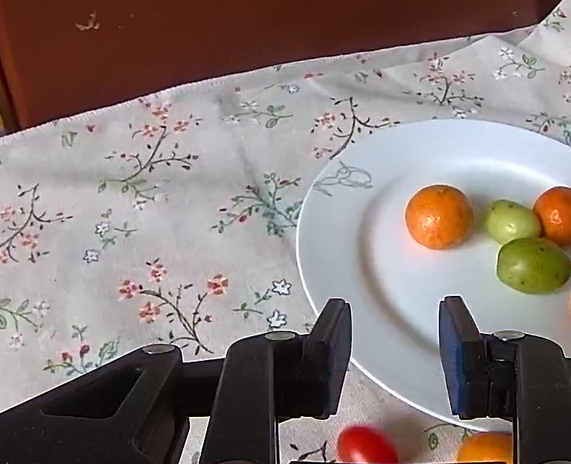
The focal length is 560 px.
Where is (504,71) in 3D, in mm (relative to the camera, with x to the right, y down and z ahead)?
(162, -120, 381)

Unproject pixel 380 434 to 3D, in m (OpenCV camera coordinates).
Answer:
(0.033, 0.078, 0.203)

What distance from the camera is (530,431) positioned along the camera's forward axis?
2.73 inches

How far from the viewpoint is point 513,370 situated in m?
0.099

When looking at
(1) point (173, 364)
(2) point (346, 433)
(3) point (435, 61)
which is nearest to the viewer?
(1) point (173, 364)

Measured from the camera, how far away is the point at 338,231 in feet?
0.891

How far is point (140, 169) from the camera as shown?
0.321 meters

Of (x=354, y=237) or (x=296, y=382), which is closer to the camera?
(x=296, y=382)

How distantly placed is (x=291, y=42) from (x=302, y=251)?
17.2 cm

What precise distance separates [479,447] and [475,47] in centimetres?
31.5

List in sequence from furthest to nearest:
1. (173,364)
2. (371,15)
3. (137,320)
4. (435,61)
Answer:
1. (435,61)
2. (371,15)
3. (137,320)
4. (173,364)

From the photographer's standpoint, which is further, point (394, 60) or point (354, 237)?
point (394, 60)

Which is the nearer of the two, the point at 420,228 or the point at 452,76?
the point at 420,228

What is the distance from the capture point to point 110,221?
0.295 metres

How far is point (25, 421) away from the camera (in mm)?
75

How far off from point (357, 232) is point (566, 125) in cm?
17.5

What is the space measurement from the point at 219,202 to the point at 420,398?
0.152m

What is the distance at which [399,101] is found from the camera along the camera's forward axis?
1.148 ft

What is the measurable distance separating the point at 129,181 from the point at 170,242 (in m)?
0.051

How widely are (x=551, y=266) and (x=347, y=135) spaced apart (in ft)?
0.491

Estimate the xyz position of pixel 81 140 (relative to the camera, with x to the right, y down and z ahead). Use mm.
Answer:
(-130, -54, 332)

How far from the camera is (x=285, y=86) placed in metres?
0.358

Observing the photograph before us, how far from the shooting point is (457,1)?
1.228ft
